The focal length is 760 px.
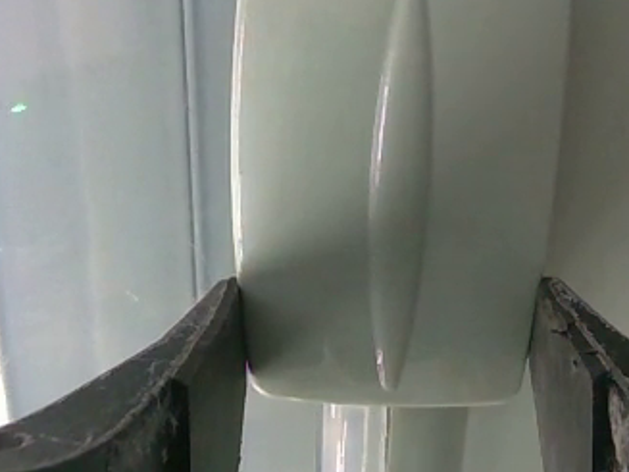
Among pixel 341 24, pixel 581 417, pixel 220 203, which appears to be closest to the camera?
pixel 581 417

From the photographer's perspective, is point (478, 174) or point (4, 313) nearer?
point (478, 174)

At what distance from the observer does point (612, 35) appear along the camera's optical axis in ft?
0.50

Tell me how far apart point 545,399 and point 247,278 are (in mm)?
57

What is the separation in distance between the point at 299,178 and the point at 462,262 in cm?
3.3

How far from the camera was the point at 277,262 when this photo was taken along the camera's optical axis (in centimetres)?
13.7

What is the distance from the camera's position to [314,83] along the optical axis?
0.13m

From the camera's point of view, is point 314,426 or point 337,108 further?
point 314,426

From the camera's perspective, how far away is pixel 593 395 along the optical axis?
9.4 centimetres

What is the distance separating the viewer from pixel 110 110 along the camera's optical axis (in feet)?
0.50

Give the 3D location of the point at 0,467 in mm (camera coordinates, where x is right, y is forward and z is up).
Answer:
(-25, 65, -19)

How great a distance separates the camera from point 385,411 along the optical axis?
0.16 m

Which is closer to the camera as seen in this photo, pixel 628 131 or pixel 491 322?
pixel 491 322

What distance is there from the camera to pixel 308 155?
13.0 cm

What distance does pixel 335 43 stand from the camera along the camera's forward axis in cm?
12.4

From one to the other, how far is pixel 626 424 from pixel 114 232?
4.43 inches

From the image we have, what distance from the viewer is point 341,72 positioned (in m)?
0.12

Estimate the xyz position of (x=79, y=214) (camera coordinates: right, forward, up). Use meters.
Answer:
(-0.047, 0.160, 0.004)

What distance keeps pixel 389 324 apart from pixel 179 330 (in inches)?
1.54

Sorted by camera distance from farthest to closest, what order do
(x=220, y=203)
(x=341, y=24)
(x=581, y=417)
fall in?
1. (x=220, y=203)
2. (x=341, y=24)
3. (x=581, y=417)

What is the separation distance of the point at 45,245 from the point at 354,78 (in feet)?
0.25

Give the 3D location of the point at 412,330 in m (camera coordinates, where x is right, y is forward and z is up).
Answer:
(0.018, 0.139, -0.017)

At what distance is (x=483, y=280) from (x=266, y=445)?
0.07 meters
